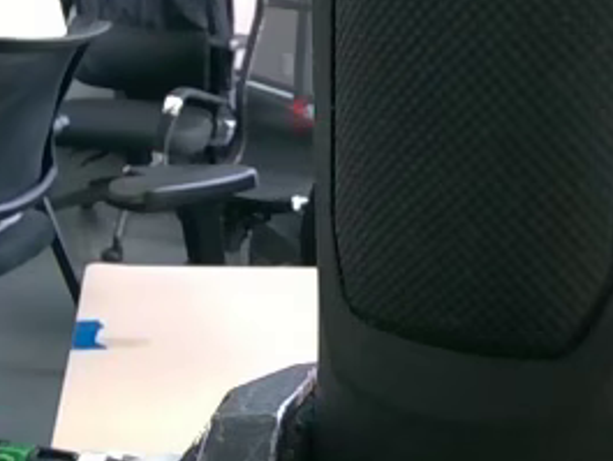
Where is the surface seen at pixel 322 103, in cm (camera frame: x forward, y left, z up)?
(7.0, -0.1, 1.0)

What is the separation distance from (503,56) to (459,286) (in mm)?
16

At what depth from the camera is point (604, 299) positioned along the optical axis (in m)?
0.062

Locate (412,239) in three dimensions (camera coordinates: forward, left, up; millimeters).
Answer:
(65, -8, -1)

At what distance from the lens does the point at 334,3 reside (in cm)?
6.8

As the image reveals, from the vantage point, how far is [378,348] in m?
0.069

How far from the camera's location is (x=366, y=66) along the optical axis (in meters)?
0.065

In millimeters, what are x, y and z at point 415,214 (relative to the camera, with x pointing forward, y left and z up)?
(65, -8, 1)

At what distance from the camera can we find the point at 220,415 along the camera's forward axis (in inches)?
3.28

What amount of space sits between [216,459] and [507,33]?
1.63 inches

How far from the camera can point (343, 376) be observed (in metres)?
0.073

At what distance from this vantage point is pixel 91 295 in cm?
66.5

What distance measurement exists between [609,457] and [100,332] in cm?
56.5

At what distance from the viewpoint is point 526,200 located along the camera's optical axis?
0.061 meters

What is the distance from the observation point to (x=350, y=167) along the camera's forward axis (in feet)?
0.222
